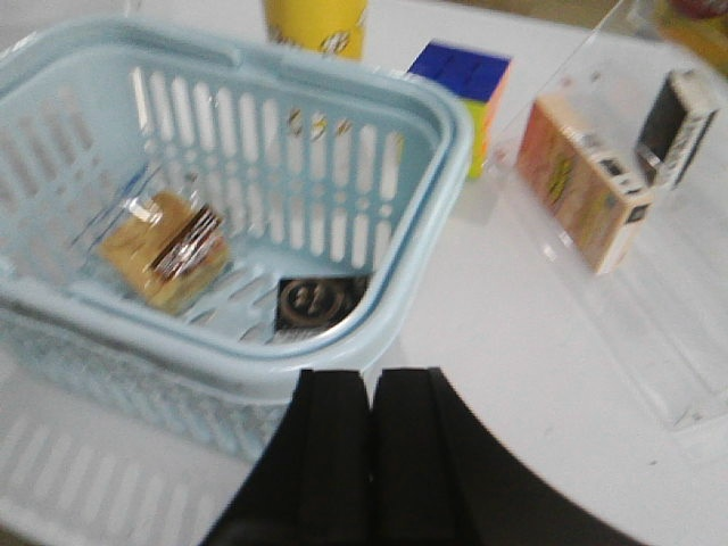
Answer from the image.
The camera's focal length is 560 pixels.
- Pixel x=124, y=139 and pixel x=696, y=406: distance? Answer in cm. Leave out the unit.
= 48.8
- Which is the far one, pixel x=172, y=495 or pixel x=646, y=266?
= pixel x=646, y=266
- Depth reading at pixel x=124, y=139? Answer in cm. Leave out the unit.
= 46.2
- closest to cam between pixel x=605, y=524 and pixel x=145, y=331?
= pixel x=605, y=524
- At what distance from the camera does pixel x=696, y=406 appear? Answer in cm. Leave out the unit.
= 41.5
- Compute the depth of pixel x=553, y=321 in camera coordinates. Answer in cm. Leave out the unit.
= 46.6
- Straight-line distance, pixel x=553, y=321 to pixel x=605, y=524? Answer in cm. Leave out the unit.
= 42.0
